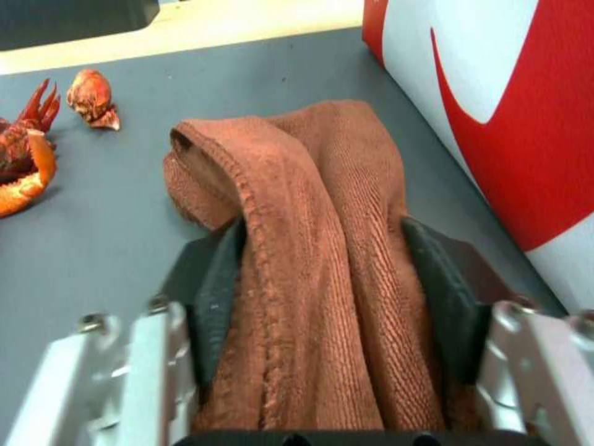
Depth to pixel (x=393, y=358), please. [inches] 3.6 in
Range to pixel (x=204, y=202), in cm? 14.5 cm
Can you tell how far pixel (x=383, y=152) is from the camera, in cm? 14.7 cm
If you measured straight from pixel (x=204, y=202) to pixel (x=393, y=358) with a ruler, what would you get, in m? 0.099 m
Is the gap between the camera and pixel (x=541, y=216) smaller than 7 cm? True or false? false
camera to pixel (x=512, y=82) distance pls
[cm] 11.8 cm
